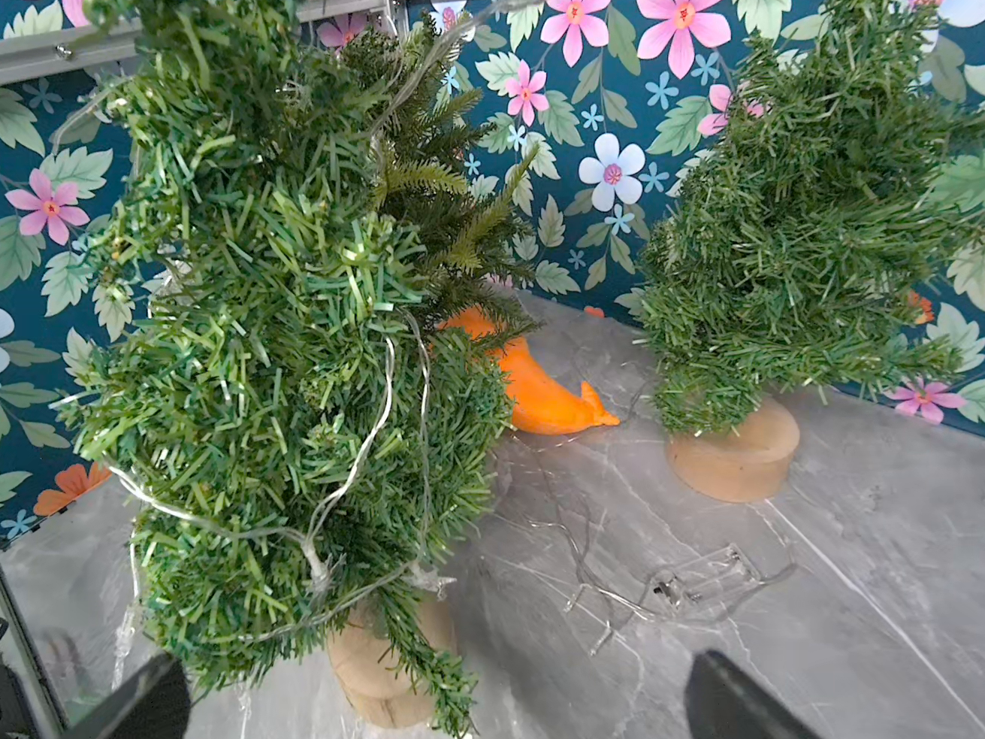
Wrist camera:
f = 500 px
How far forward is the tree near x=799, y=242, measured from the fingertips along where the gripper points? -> 25.5cm
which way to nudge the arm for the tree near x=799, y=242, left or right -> right
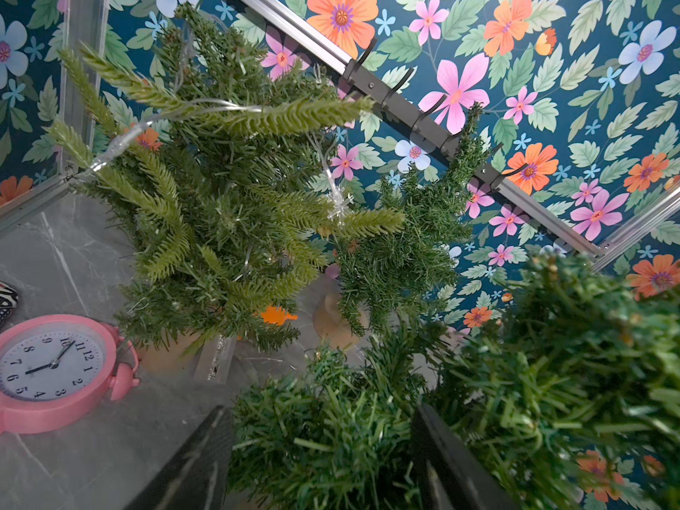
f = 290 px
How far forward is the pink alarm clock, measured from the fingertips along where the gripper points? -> 14.9cm
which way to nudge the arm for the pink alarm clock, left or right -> left
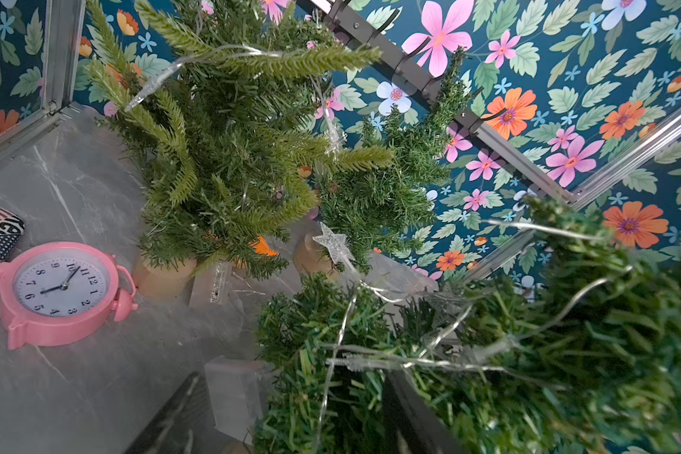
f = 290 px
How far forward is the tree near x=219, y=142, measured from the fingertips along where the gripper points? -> 18.5cm
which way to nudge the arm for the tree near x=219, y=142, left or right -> left
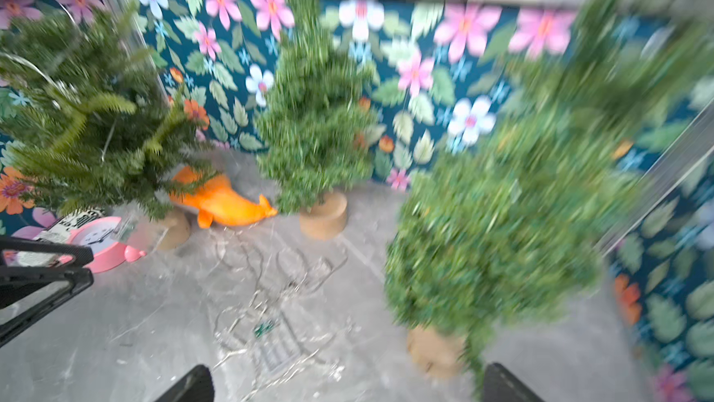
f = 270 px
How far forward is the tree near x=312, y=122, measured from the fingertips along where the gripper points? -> 34.4cm
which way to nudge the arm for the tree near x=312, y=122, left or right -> left
